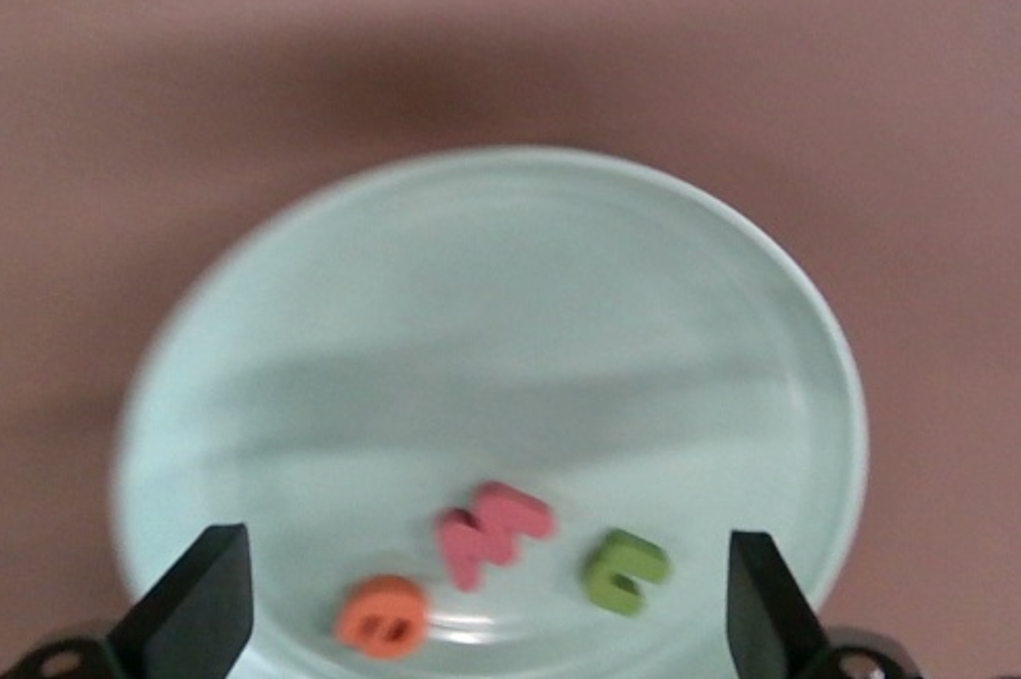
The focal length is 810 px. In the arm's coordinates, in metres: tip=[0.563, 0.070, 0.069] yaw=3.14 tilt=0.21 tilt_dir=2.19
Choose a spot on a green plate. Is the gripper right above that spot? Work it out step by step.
Green plate: pixel (556, 323)
Where the gripper would land: (479, 395)
Offset right in the image ≈ 0.022 m
Offset up in the image ≈ 0.020 m
Image right, in the arm's axes = (cos(yaw), sin(yaw)) = (cos(3.14), sin(3.14)) = (-1.000, 0.002)
Image up, in the arm's axes = (-sin(yaw), cos(yaw)) = (-0.002, -1.000)
Move = offset right × image right + offset up × image up = 0.022 × (-1.000, 0.002) + 0.020 × (-0.002, -1.000) = (-0.022, -0.020) m
Target = tip + move = (0.563, 0.070) + (-0.022, -0.020) = (0.541, 0.050) m
Distance to move = √((-0.022)² + (-0.020)²) = 0.030 m
Lined up (within 0.02 m)? 0.030 ≥ 0.02, so no
